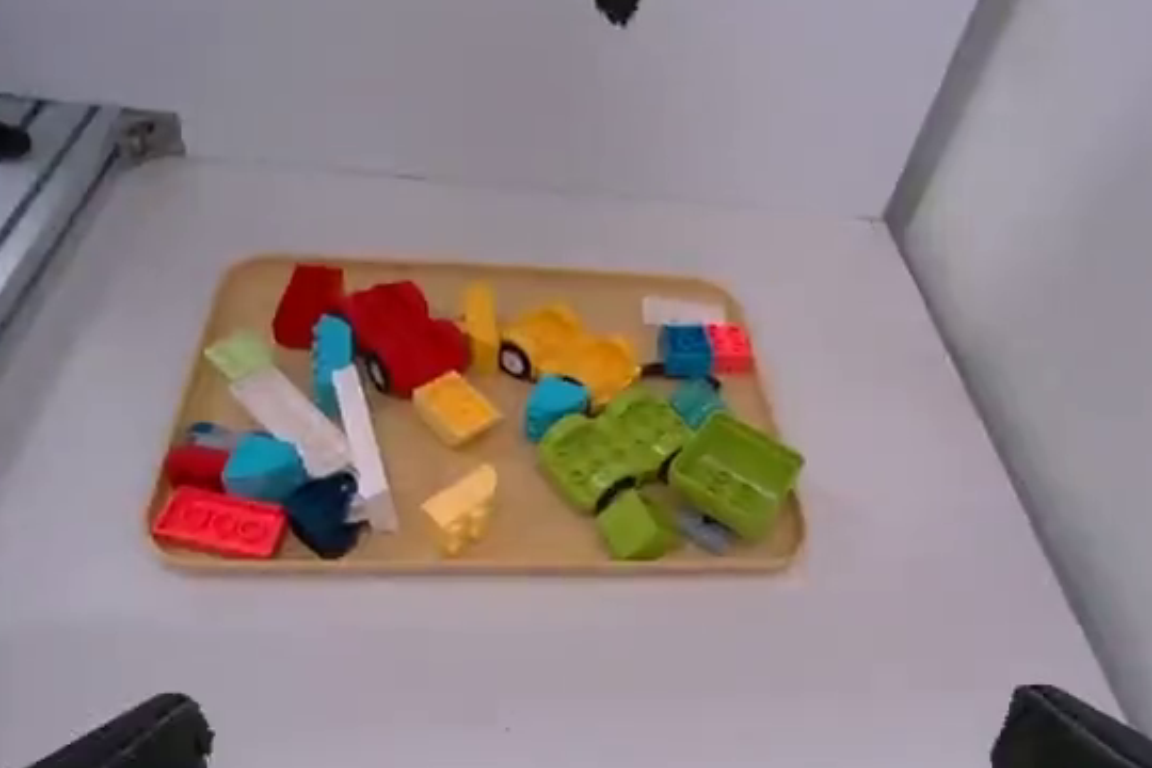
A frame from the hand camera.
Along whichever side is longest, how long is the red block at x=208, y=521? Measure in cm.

6.5 centimeters

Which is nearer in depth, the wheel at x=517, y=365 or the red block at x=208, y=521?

The red block

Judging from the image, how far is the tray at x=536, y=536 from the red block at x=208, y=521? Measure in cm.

17.9 centimeters

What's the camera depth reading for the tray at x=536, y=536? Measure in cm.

49.0 centimeters

